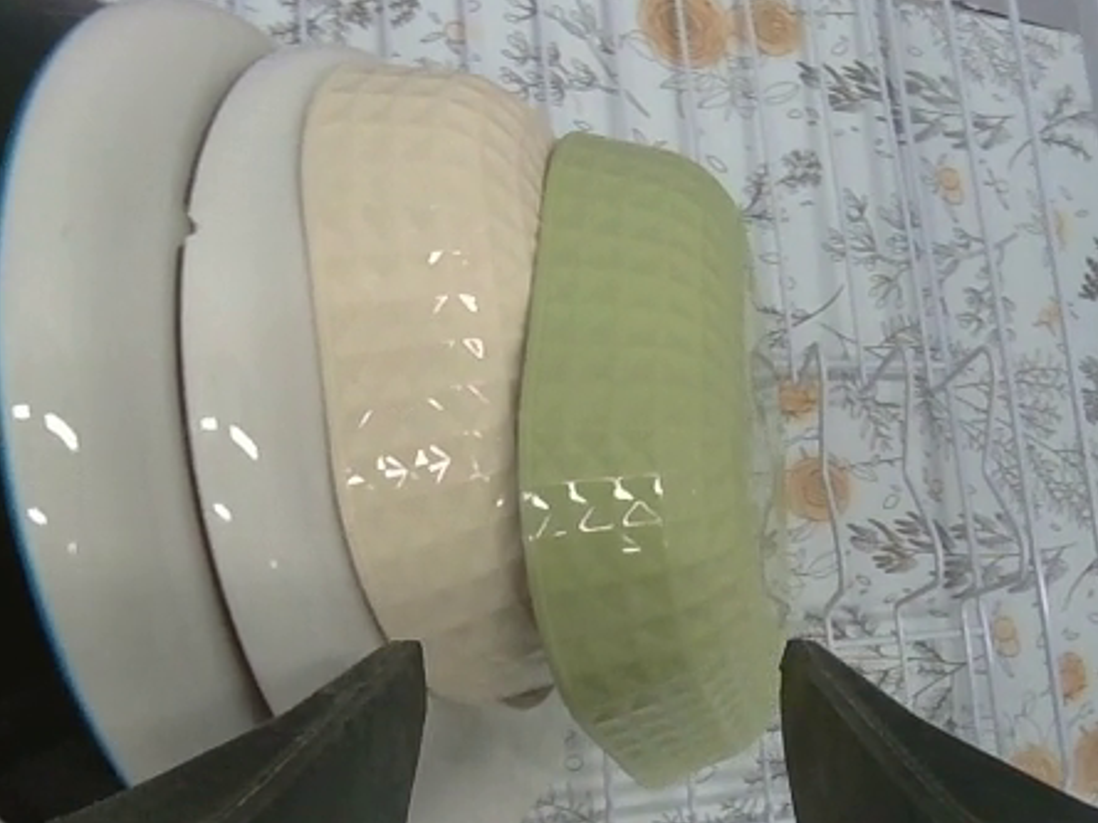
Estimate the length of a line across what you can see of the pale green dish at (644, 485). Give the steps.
Actual size ~ 14.2 cm
Edge pixels: (633, 146), (661, 783)
Apparent size = sqrt((661 - 633)**2 + (783 - 146)**2) = 638 px
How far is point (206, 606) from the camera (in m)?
0.160
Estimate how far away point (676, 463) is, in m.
0.174
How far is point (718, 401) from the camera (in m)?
0.182
